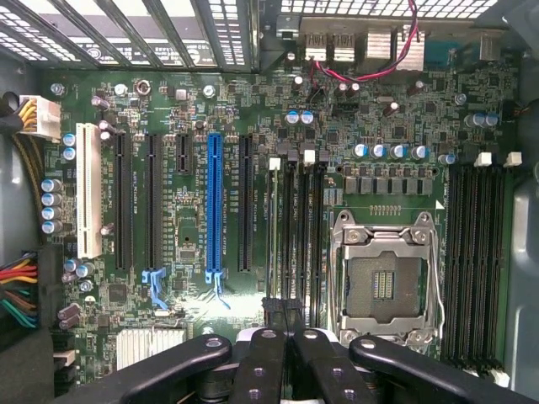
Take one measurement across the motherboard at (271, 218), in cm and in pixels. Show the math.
Real span ≈ 31.3 cm
Endpoints: (47, 227), (509, 210)
Apparent span = √((509 - 47)² + (227 - 210)²) = 462 px
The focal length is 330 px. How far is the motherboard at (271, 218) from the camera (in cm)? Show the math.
Depth = focal length · real span / apparent span = 330 · 31.3 / 462 = 22.4 cm
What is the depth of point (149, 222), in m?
0.22
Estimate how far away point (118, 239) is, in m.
0.22
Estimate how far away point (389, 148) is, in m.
0.23
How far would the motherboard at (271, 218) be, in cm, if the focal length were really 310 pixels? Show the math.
Depth = focal length · real span / apparent span = 310 · 31.3 / 462 = 21.0 cm
